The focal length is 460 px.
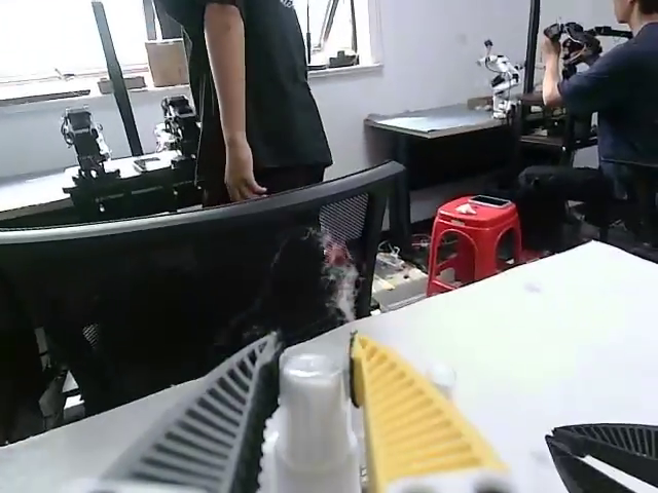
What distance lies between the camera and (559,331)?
1.649 ft

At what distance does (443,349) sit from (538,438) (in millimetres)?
138

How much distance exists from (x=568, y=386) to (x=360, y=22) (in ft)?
6.401

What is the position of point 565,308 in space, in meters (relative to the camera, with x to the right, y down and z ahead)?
(0.271, 0.070, 0.537)

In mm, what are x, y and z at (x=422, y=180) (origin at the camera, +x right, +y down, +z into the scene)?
(400, -296, 2031)

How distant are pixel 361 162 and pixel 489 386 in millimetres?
1877

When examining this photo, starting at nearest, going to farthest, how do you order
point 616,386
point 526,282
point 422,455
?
point 422,455 < point 616,386 < point 526,282

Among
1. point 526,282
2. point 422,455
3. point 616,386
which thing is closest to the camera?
point 422,455

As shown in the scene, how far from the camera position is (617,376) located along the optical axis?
43.2 centimetres

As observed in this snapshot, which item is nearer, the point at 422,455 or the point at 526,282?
the point at 422,455

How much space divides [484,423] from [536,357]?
106 mm

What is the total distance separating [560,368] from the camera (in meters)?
0.455

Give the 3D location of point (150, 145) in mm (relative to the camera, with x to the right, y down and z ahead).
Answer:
(-723, -411, 1865)

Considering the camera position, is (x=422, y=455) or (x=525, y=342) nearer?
(x=422, y=455)

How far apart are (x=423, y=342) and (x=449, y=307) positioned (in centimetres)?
7.3

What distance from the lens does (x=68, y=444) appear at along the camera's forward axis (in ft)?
1.537

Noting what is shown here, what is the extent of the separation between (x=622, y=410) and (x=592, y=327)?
12.1cm

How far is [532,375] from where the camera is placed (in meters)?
0.453

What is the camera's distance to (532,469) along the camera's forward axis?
1.197 feet

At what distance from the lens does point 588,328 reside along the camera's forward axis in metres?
0.499

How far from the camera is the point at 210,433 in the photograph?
85mm

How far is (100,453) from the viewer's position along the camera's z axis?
17.75 inches
